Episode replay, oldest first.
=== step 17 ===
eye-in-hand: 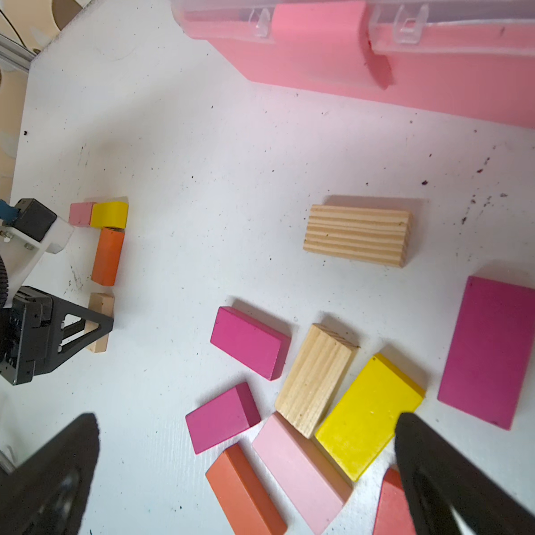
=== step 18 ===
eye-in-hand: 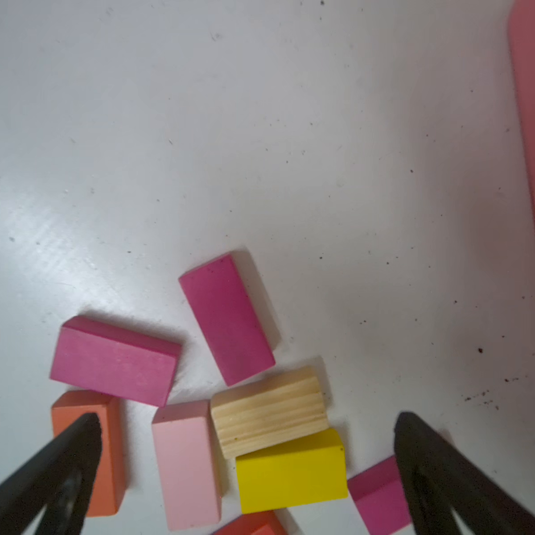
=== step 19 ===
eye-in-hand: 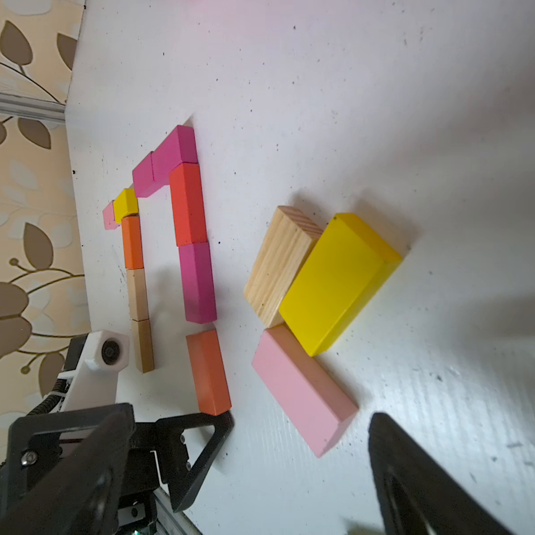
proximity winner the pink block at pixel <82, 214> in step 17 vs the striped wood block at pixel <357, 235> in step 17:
The striped wood block.
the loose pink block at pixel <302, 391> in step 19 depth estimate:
0.152 meters.
